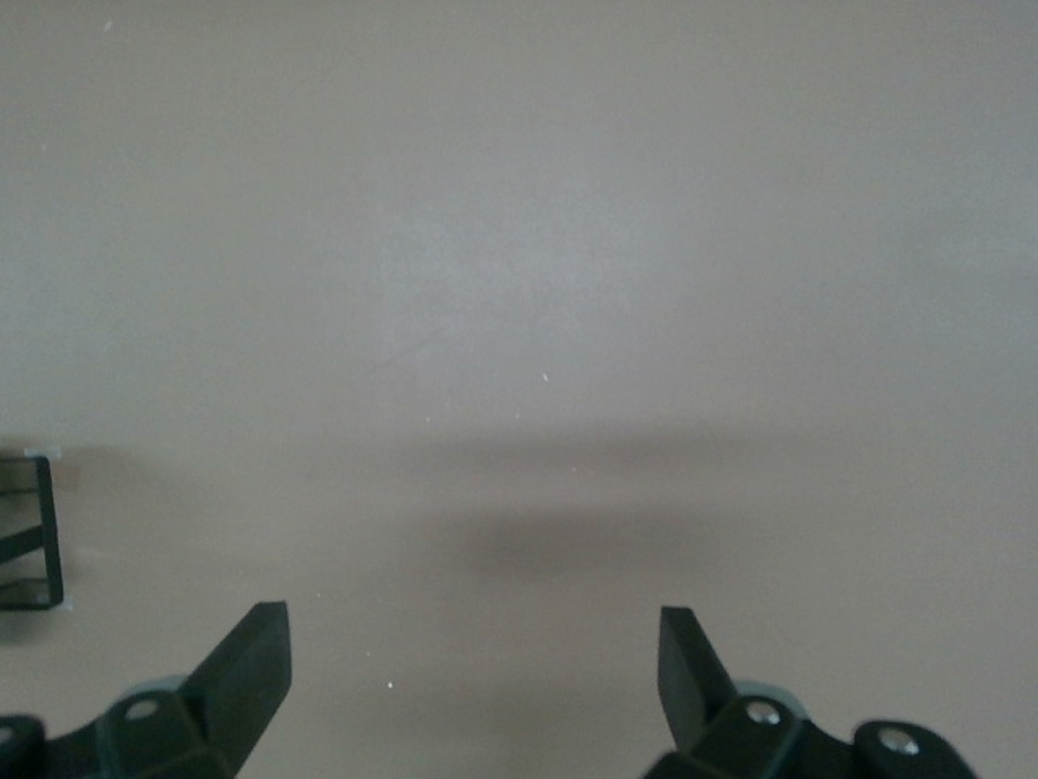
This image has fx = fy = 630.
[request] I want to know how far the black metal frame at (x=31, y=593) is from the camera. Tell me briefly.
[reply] The black metal frame at (x=31, y=593) sits 536 mm from the camera.
